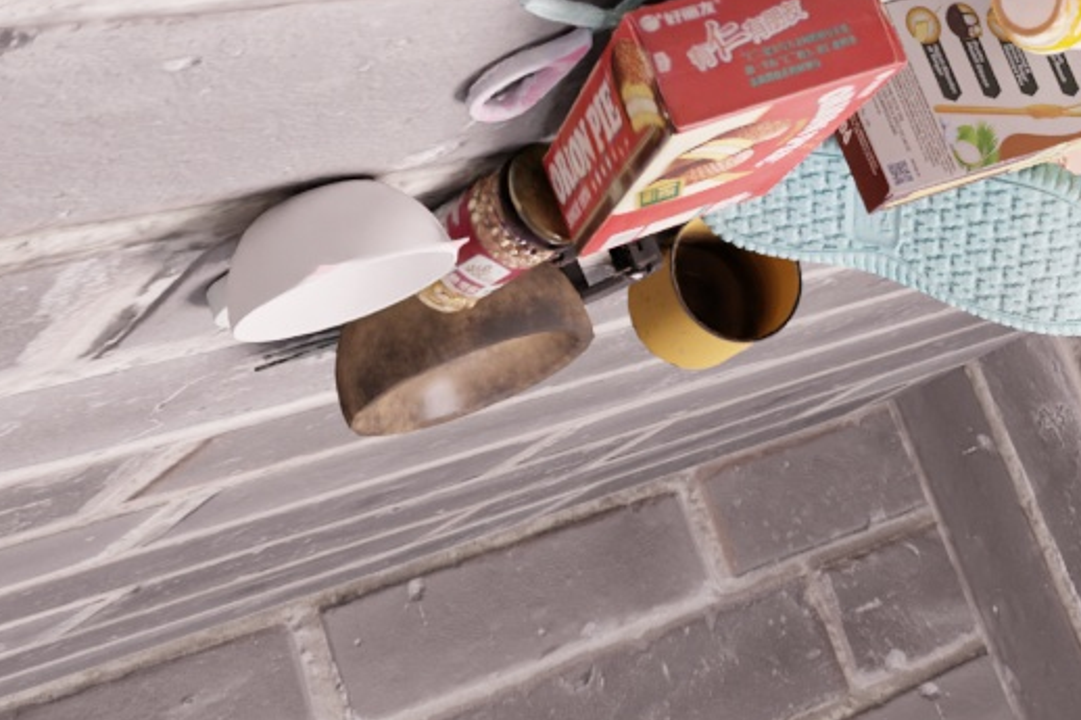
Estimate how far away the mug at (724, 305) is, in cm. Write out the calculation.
Edges: (641, 277), (775, 334)
Physical size: about 10.4 cm
Apparent size = sqrt((775 - 641)^2 + (334 - 277)^2) = 146 px
Focal length: about 1910 px
Distance from the camera = focal length * physical size / apparent size = 1910 * 10.4 / 146 = 136.1 cm
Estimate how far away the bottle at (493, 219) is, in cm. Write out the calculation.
Edges: (417, 296), (563, 217)
Physical size: about 9.0 cm
Apparent size = sqrt((563 - 417)^2 + (296 - 217)^2) = 166 px
Distance from the camera = focal length * physical size / apparent size = 1910 * 9.0 / 166 = 103.6 cm
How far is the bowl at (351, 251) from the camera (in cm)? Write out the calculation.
Edges: (215, 316), (444, 224)
Physical size: about 12.2 cm
Apparent size = sqrt((444 - 215)^2 + (316 - 224)^2) = 247 px
Distance from the camera = focal length * physical size / apparent size = 1910 * 12.2 / 247 = 94.3 cm
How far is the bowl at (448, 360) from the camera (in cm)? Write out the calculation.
Edges: (336, 388), (587, 312)
Physical size: about 16.4 cm
Apparent size = sqrt((587 - 336)^2 + (388 - 312)^2) = 262 px
Distance from the camera = focal length * physical size / apparent size = 1910 * 16.4 / 262 = 119.6 cm
